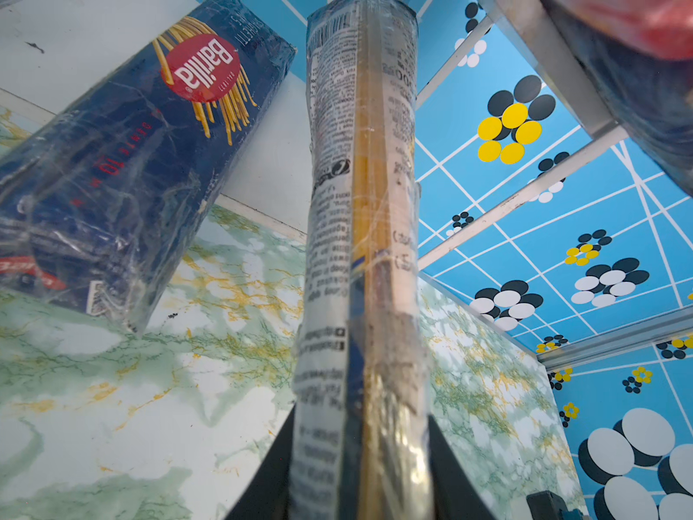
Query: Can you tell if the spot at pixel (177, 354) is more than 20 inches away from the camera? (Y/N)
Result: N
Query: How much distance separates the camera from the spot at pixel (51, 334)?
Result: I'd say 9.4 inches.
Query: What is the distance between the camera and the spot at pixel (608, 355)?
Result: 26.1 inches, roughly.
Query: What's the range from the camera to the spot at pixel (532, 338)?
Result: 28.7 inches.
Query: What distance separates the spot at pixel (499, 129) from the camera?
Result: Somewhere near 15.9 inches.
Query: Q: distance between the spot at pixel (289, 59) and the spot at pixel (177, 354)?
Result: Close to 10.9 inches.
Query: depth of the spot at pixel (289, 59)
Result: The camera is 10.4 inches from the spot at pixel (289, 59).
